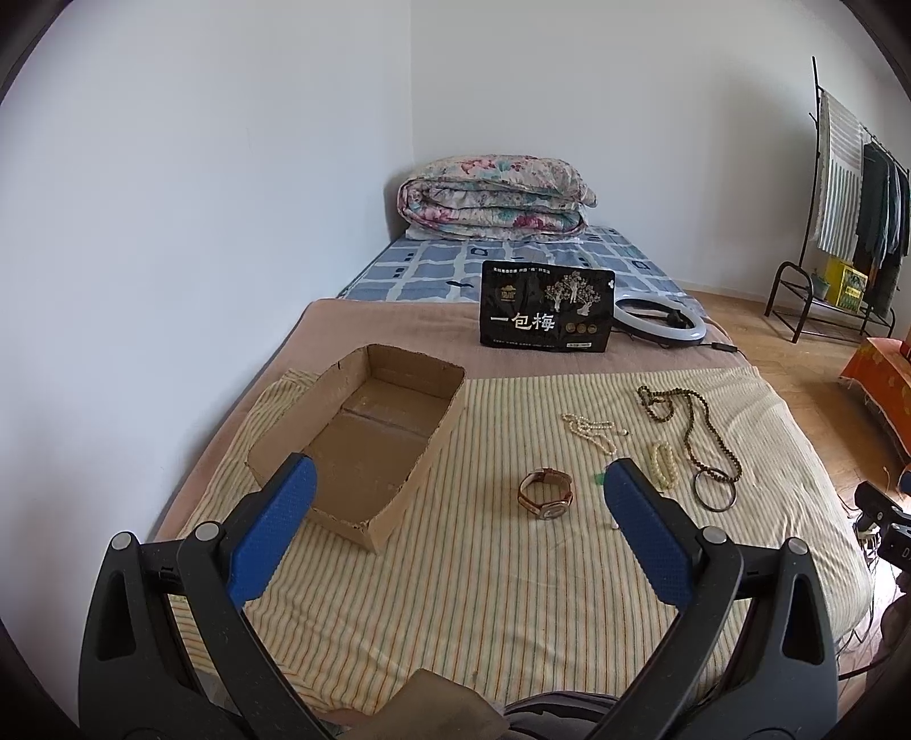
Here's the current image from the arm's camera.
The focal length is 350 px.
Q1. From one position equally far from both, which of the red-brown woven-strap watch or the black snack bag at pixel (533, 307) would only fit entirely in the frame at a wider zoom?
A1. the black snack bag

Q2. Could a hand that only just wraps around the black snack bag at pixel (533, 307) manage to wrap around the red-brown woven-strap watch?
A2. yes

